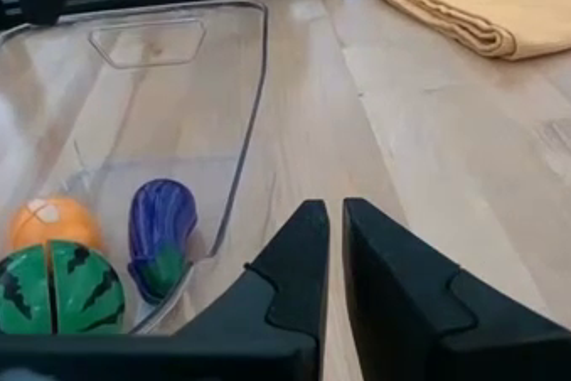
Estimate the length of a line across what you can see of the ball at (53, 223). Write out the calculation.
Actual size ≈ 4.0 cm
Endpoints: (12, 223), (98, 225)
Size in the image = √((98 − 12)² + (225 − 223)²) = 86 px
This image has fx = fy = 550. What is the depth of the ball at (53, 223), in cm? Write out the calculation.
Distance = focal length × actual size ÷ size in the image = 550 × 4.0 ÷ 86 = 25.6 cm
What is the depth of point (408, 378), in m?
0.07
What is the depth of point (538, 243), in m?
0.26
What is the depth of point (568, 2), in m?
0.45
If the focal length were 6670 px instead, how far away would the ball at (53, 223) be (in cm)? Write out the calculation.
Distance = focal length × actual size ÷ size in the image = 6670 × 4.0 ÷ 86 = 310.2 cm
